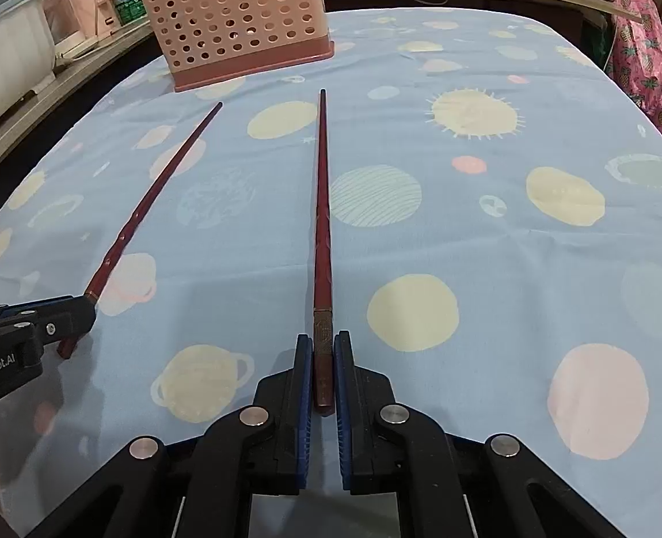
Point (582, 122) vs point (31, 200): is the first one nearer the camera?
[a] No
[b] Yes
b

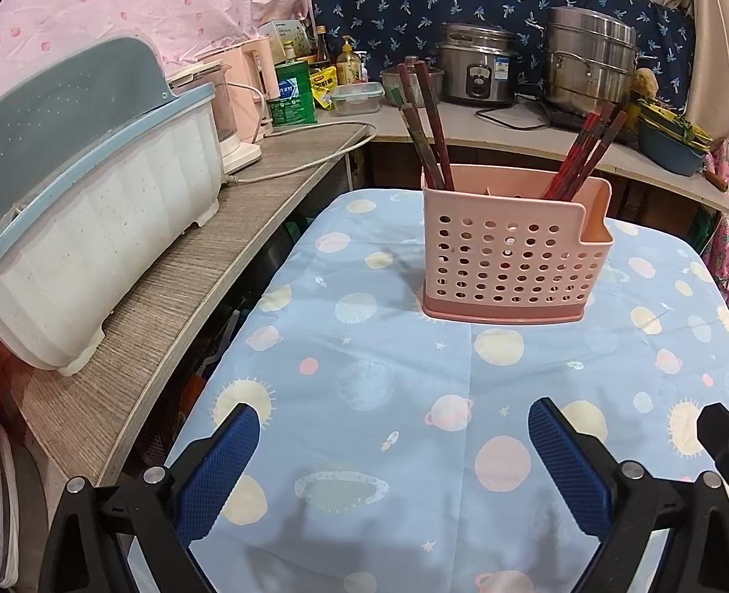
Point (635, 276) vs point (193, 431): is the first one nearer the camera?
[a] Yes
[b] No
b

